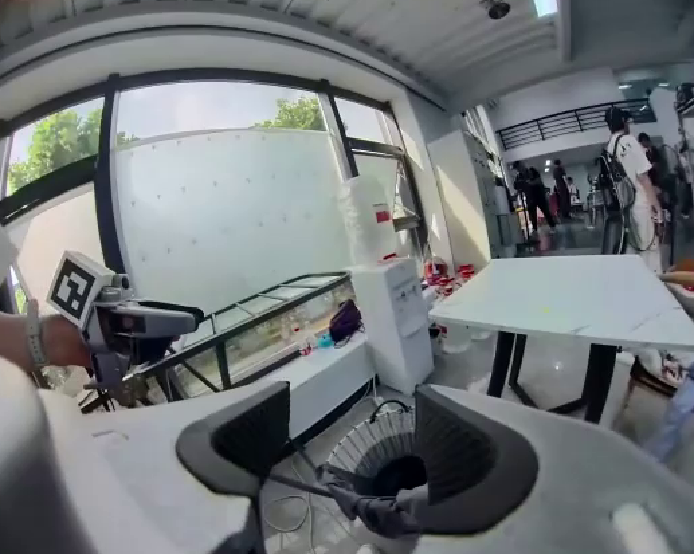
**Question:** What depth does the camera see the surface at (454,226) at? No need to be exact. Spell it out.
**Answer:** one hundred ninety-three centimetres

**Question:** Which of the basket at (376,455) or the surface at (431,153) is the shorter distance from the camera?
**Answer:** the basket at (376,455)

**Question:** What's the z-distance of the surface at (400,374) from the camera? No need to be exact. Spell it out.
**Answer:** one hundred thirteen centimetres

